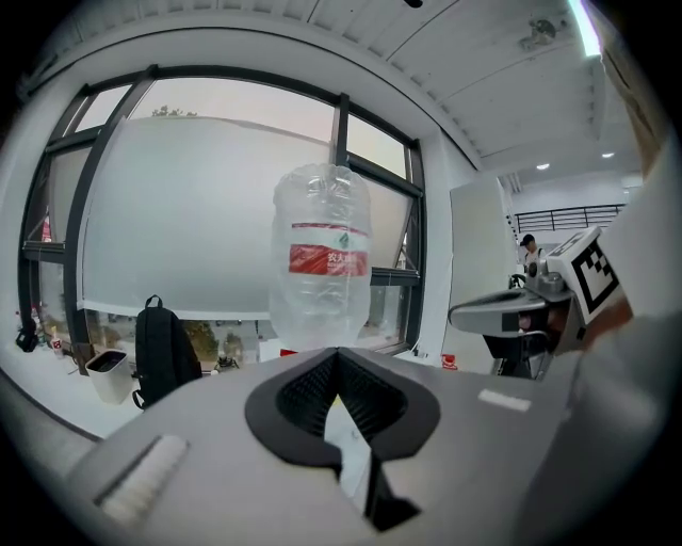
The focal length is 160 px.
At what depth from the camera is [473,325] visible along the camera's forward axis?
12.7 cm

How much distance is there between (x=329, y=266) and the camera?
0.308 m

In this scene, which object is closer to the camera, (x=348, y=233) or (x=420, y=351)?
(x=348, y=233)

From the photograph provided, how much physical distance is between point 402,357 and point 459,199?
4.636 feet

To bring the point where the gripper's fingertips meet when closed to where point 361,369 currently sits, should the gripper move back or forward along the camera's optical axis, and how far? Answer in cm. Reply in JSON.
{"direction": "back", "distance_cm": 3.2}

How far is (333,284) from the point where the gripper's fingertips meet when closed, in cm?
20.3

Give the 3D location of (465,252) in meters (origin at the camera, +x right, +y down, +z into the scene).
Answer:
(0.979, -0.148, 1.057)

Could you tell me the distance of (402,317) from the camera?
1486 millimetres

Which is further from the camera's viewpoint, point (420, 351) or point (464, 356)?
point (420, 351)

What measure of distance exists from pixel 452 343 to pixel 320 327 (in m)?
1.311

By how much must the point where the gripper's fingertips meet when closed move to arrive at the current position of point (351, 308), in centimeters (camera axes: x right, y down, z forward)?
(1.8, 2.6, 22.4)

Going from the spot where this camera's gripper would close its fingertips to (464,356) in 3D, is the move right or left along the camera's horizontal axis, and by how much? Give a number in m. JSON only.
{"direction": "right", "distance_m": 0.958}

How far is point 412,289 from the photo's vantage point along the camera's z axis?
1.443 m

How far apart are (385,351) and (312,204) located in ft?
4.437

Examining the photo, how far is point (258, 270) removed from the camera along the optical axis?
2.763 feet

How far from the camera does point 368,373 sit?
2.84 inches

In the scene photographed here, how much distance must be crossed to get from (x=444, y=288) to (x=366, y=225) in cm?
118.1

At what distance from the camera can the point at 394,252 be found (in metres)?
1.405

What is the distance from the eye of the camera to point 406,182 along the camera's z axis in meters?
1.275

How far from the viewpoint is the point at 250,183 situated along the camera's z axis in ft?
2.604

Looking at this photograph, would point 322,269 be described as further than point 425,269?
No

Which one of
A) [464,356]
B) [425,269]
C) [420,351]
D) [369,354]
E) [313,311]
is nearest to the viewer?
[369,354]

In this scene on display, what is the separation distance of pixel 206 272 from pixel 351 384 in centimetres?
94.8

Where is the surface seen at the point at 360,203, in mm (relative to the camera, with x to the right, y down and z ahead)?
(49, -153, 344)

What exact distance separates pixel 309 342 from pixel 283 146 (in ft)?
3.749

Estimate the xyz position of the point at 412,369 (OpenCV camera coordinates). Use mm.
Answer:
(36, 48, 68)

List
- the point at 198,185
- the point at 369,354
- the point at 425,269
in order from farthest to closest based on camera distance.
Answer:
the point at 425,269
the point at 198,185
the point at 369,354
